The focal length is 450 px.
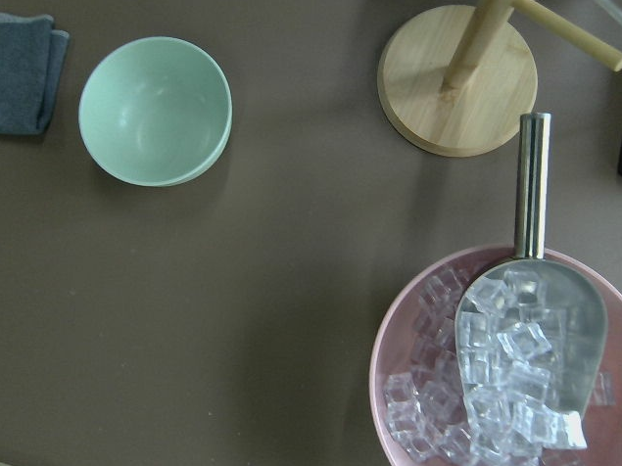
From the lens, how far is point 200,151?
428mm

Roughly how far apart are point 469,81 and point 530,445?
313 millimetres

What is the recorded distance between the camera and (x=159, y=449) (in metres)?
0.405

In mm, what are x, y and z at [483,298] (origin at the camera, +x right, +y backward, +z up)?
(120, -316, -45)

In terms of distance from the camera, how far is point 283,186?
434mm

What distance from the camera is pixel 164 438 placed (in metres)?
0.406

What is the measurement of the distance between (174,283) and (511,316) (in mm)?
289

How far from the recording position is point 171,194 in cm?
43.7

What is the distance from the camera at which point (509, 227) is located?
0.417 m

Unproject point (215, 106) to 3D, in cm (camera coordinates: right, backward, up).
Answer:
(-8.8, -41.7, 11.7)

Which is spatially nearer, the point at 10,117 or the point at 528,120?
the point at 528,120

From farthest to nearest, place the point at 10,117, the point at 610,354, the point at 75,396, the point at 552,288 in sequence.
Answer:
the point at 10,117 > the point at 75,396 > the point at 610,354 > the point at 552,288

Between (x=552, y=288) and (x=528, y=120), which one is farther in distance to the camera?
(x=552, y=288)

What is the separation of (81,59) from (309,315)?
0.348 meters

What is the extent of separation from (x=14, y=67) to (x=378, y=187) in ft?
1.261

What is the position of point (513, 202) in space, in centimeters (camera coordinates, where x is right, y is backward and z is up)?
(18.8, -42.0, 2.9)

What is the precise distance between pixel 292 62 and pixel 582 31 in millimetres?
266

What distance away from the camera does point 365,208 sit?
426 millimetres

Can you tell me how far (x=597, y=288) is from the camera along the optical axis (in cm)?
31.9

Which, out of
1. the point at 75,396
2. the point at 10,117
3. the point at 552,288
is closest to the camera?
the point at 552,288

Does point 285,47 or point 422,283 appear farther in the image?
point 285,47

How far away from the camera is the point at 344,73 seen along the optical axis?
0.447m

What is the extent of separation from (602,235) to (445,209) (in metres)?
0.144
